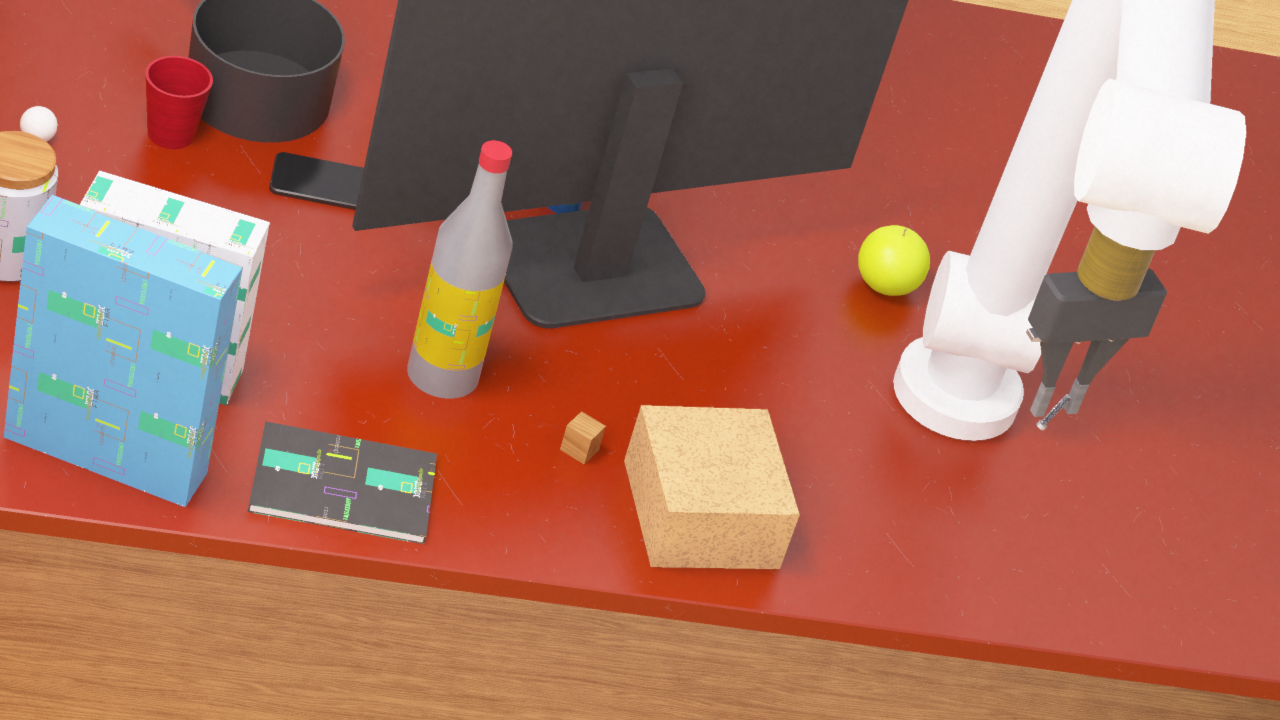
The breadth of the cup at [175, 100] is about 0.06 m.
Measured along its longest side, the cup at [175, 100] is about 0.10 m.
